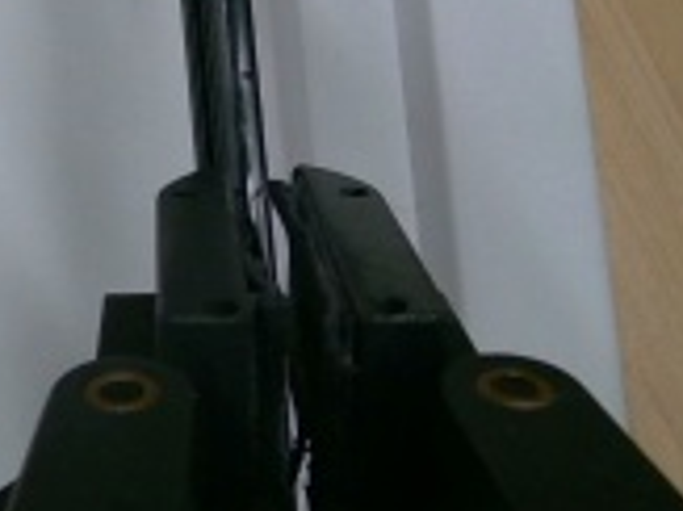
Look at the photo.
depth order pixel (345, 496) vs pixel (613, 73) - farther: pixel (613, 73)
depth order pixel (563, 412) vs pixel (299, 119) - farther: pixel (299, 119)
depth order pixel (664, 2) vs pixel (538, 291) - farther: pixel (664, 2)
range to pixel (52, 77) (millimetres): 150
